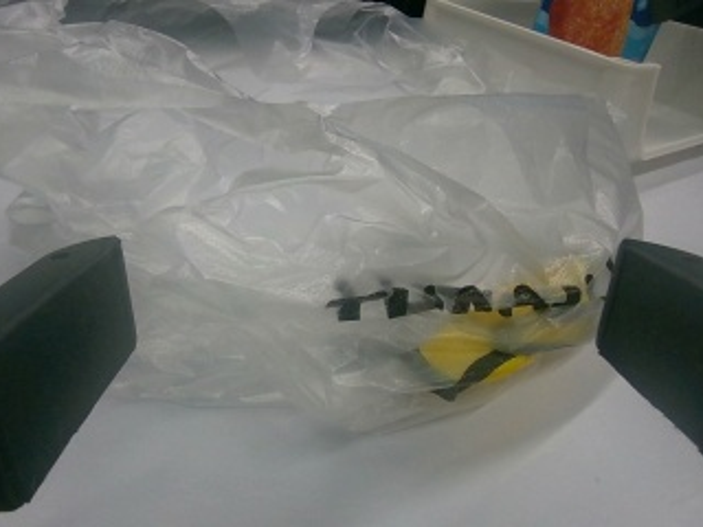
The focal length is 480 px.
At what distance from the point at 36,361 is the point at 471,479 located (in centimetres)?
13.6

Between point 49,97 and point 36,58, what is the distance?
12mm

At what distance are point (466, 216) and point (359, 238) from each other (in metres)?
0.04

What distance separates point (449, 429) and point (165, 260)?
0.371 ft

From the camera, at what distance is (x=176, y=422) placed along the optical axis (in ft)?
0.52

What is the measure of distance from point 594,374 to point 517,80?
0.804ft

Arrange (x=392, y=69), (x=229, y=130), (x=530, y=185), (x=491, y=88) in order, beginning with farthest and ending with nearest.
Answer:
1. (x=491, y=88)
2. (x=392, y=69)
3. (x=530, y=185)
4. (x=229, y=130)

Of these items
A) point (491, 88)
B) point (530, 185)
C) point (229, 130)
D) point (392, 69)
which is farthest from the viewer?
point (491, 88)

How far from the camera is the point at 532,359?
0.537ft

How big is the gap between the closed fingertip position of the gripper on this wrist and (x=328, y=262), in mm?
38

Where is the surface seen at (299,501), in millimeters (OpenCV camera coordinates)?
(-16, 72, 144)

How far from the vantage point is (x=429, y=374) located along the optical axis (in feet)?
0.49

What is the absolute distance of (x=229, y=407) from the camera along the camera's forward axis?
0.17 metres

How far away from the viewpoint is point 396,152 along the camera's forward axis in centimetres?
14.7

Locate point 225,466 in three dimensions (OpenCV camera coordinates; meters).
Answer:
(-0.040, 0.064, 0.149)

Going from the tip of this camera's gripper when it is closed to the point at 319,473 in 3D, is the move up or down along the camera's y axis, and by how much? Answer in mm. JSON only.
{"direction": "down", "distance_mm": 65}

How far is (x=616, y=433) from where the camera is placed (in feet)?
0.59

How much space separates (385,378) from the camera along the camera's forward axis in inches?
5.74

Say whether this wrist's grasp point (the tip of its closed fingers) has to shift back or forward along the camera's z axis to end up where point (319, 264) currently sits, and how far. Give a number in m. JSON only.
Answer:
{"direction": "forward", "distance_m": 0.035}

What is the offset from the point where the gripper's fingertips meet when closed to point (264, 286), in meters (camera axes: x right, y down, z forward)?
(-0.032, 0.005, 0.032)

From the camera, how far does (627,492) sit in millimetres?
161

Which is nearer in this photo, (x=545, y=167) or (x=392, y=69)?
(x=545, y=167)

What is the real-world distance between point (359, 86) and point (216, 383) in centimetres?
23.7

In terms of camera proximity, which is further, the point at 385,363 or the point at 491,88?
the point at 491,88

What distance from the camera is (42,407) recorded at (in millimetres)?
63

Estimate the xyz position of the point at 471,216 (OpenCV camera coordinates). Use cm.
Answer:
(3.9, -1.5, 15.6)

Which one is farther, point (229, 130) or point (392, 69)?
point (392, 69)
